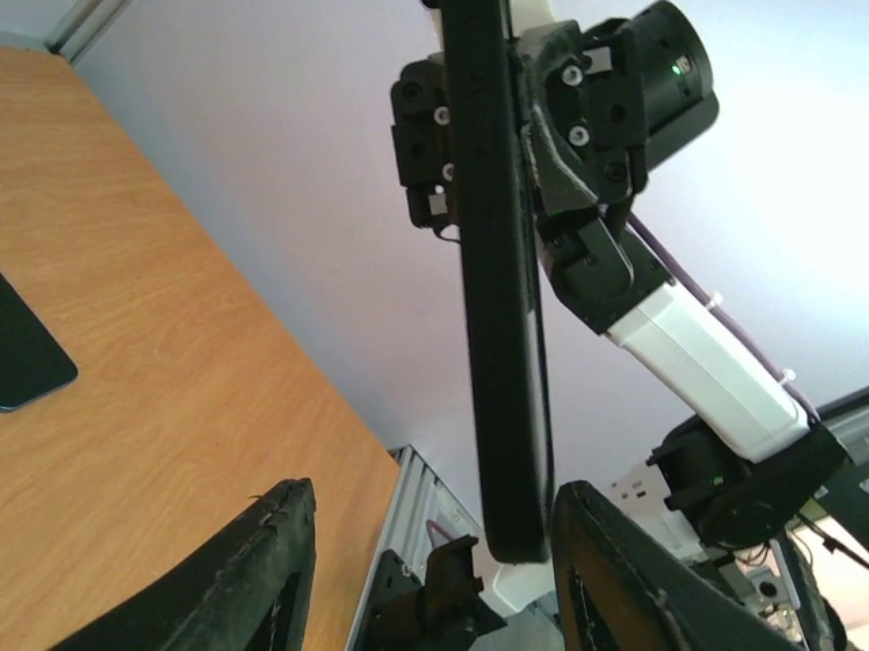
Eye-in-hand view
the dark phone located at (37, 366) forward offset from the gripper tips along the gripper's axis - 27.4 centimeters.
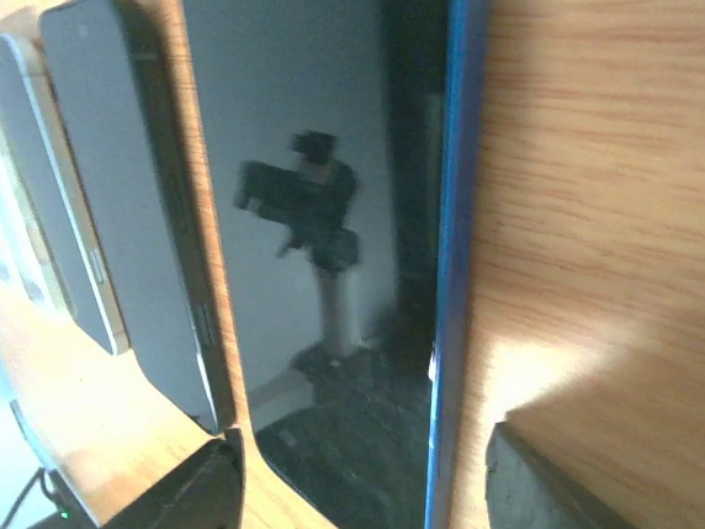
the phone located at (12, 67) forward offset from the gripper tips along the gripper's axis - 13.9 centimeters.
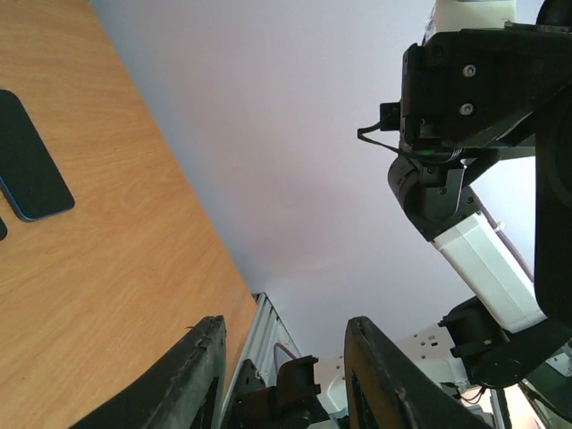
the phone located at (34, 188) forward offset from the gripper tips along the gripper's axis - 26.8 centimeters.
